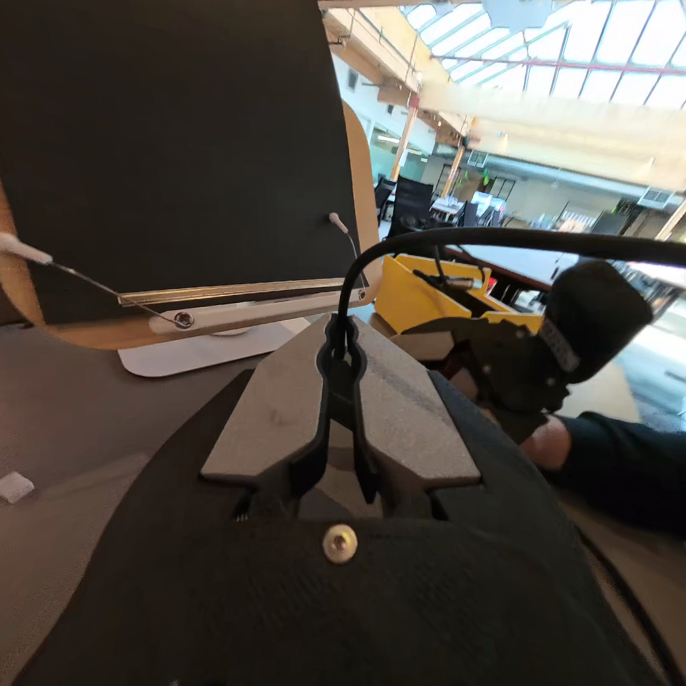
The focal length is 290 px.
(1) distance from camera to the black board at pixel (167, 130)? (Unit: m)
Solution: ~0.204 m
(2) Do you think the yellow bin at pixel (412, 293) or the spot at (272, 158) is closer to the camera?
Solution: the spot at (272, 158)
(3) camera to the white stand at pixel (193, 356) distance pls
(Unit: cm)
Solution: ~30.4 cm
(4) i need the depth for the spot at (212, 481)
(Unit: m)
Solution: ~0.064 m
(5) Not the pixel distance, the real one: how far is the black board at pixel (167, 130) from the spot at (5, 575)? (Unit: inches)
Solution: ~10.8 in
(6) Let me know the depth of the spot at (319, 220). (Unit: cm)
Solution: ~30.5 cm
